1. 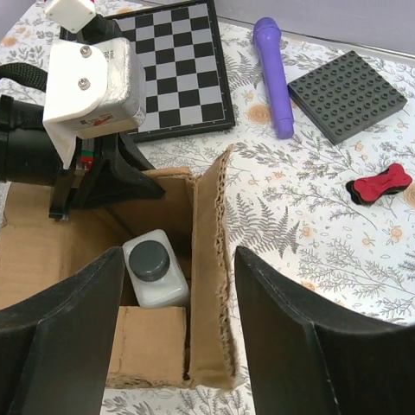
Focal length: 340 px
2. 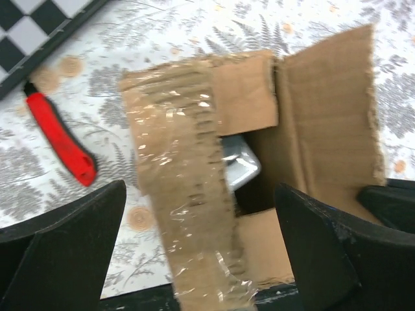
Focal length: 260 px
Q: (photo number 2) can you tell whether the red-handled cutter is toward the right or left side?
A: left
